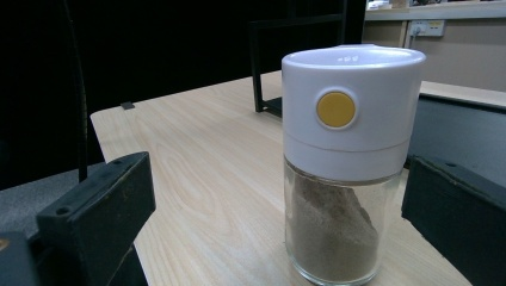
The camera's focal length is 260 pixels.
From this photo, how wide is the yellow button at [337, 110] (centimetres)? The estimated width of the yellow button at [337, 110] is 1.5 cm.
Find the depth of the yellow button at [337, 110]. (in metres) From the lens, the yellow button at [337, 110] is about 0.108 m away.
